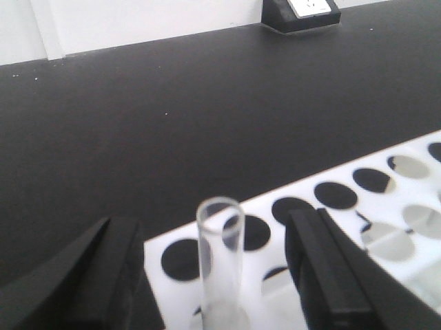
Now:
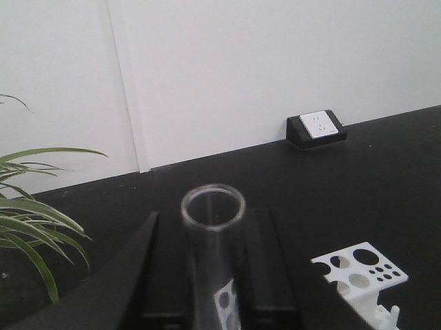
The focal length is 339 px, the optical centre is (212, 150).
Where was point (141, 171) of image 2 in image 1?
[50, 57]
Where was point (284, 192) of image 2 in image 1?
[263, 83]
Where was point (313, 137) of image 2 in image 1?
[299, 15]
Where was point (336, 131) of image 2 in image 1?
[328, 9]
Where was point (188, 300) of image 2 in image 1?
on the gripper
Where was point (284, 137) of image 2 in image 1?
[258, 20]
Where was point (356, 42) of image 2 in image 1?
out of view
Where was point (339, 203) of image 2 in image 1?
[343, 95]
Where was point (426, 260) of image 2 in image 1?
out of view
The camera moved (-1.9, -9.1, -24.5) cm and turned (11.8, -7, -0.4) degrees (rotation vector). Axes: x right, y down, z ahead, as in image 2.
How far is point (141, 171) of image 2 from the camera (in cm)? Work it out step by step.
Match in image 1: (50, 57)
Lens distortion: small
Without the rotation = (50, 57) rotated by (-11.8, 7, 0.4) degrees = (103, 131)
Disparity in y = 131 - 171 = -40 px
Pixels from centre = 131 - 150 = -19 px
Depth = (focal length × move down - pixels from centre × move ahead) / disparity = (339 × (-9.1) - (-19) × (-24.5)) / (-40) = (-3084.9 - 465.5) / (-40) = -3550.4 / (-40) = 88.8 cm
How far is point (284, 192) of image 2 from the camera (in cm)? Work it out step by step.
Match in image 1: (263, 83)
Lens distortion: small
Without the rotation = (263, 83) rotated by (-11.8, 7, 0.4) degrees = (305, 153)
Disparity in y = 153 - 192 = -39 px
Pixels from centre = 153 - 150 = 3 px
Depth = (focal length × move down - pixels from centre × move ahead) / disparity = (339 × (-9.1) - 3 × (-24.5)) / (-39) = (-3084.9 - (-73.5)) / (-39) = -3011.4 / (-39) = 77.2 cm
